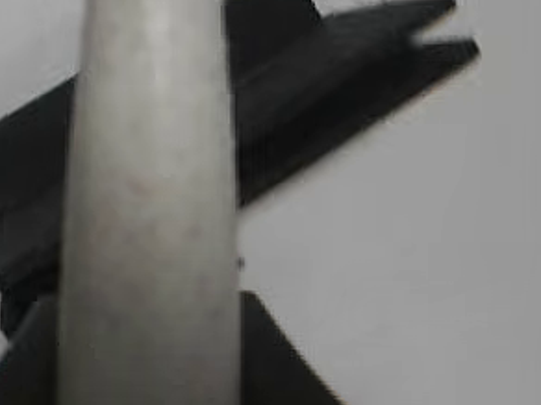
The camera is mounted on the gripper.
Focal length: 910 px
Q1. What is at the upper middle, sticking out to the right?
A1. It is a dark, angular piece with a notched end, probably part of the gripper.

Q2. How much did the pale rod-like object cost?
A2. Can't tell from the photo.

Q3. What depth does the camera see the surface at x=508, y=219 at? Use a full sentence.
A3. The surface at x=508, y=219 is at a depth of 16.2 in.

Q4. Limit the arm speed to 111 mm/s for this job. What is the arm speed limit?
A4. 111 mm/s

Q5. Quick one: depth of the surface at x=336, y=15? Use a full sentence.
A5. The surface at x=336, y=15 lies at roughly 14.3 in from the camera.

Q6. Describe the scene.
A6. A pale, rounded, elongated object stands upright on the left, very close to the camera and blurry. Behind it are dark, angular pieces, probably parts of the gripper, against a plain light grey surface.

